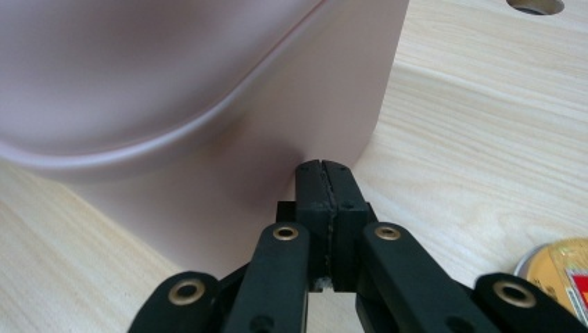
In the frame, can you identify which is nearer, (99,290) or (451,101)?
(99,290)

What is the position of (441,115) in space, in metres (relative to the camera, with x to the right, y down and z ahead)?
(0.107, -0.037, 0.214)

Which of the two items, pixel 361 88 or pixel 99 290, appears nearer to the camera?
pixel 361 88

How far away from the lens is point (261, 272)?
0.197 ft

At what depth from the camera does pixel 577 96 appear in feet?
0.719

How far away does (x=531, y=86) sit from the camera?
22.7 cm

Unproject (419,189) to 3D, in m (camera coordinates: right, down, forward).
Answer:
(0.076, 0.014, 0.181)

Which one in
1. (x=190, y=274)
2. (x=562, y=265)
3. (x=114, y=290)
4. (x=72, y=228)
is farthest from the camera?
(x=72, y=228)

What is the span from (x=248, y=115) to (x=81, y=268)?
151 mm

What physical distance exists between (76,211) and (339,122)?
167 millimetres

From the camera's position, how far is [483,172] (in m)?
0.185

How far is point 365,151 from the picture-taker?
199 mm

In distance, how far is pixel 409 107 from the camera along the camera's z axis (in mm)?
221

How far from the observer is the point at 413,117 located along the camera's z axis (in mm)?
215

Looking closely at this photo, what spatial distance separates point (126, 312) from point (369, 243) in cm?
13.7

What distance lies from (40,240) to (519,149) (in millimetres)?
298

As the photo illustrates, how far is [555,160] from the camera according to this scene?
0.188 metres
